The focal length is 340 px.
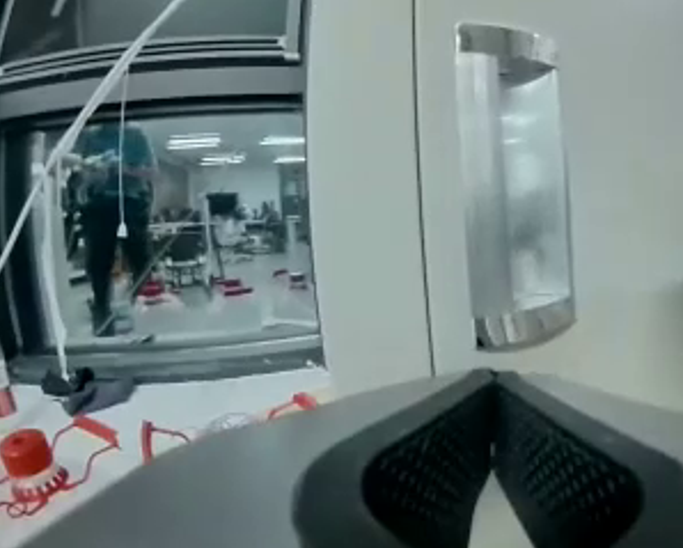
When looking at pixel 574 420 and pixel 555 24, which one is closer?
pixel 574 420

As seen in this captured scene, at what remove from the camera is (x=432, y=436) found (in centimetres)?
8.4

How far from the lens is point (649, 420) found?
5.7 centimetres

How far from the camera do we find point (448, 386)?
0.10m

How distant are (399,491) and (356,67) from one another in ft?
0.40

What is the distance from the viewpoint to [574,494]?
0.06 metres

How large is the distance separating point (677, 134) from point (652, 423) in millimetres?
133

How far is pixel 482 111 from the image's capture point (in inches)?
4.03

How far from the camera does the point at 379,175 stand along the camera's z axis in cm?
11.1

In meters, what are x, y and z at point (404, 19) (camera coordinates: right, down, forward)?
(0.015, -0.087, 0.101)

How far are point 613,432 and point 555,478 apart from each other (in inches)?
0.82

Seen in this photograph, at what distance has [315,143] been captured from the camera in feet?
0.37

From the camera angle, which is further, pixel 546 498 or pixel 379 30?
pixel 379 30

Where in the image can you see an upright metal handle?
(512, 186)

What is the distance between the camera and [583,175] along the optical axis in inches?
4.09

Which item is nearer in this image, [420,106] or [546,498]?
[546,498]

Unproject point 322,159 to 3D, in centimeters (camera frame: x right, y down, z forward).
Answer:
(-0.8, -3.7, 11.3)

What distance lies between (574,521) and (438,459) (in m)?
0.04
